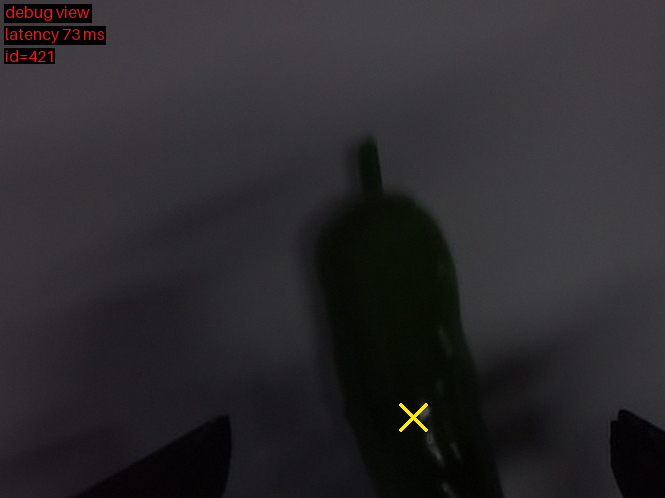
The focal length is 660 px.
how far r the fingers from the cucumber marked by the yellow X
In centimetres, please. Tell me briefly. Around 1.4 cm, I'd say.
